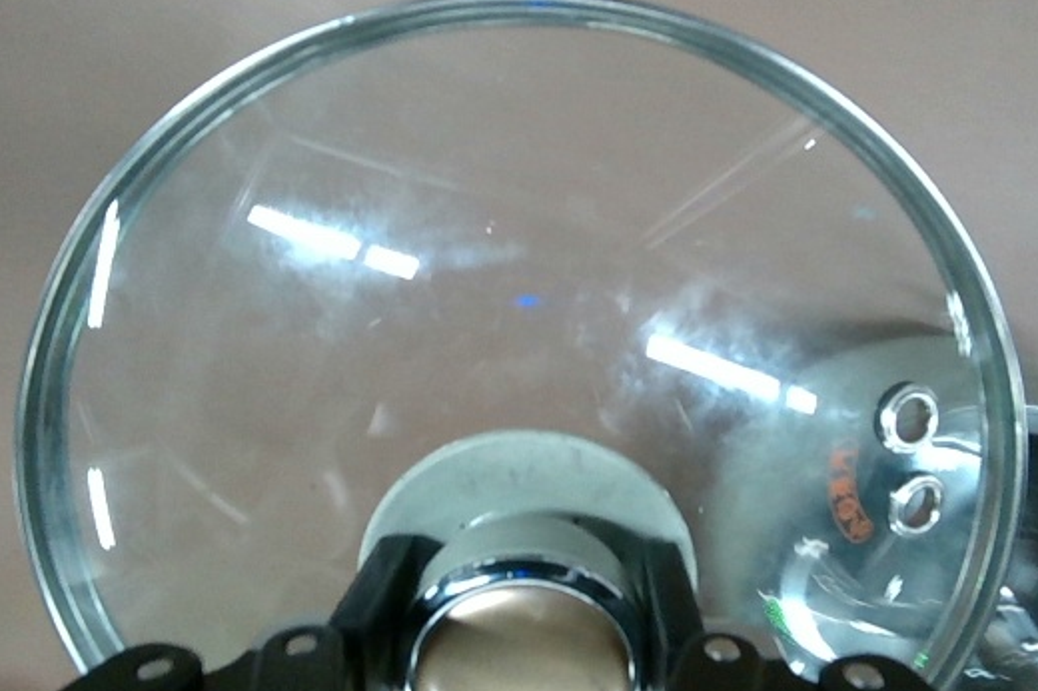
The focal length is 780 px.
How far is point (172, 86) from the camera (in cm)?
47.6
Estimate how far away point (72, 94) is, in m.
0.484
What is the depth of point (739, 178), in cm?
42.0
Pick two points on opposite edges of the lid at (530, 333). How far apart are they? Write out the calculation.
True size ~ 22.4 cm
Endpoints: (36, 324), (1008, 342)
Size in pixels = sqrt((1008 - 36)**2 + (342 - 324)**2) = 972 px
